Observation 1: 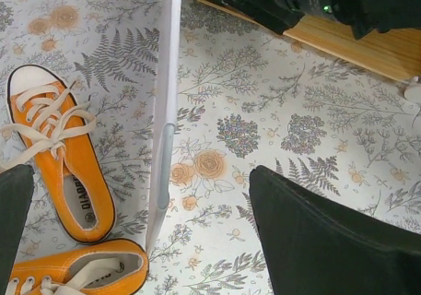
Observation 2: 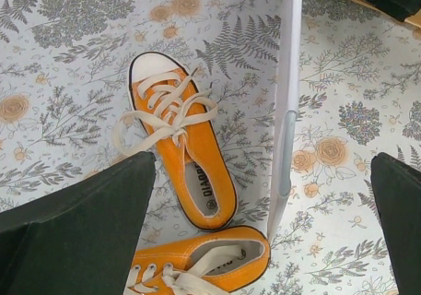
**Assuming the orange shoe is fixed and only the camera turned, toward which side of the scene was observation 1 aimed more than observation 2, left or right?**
Right.

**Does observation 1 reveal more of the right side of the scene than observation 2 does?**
Yes.

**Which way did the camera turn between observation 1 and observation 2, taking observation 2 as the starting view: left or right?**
Right.

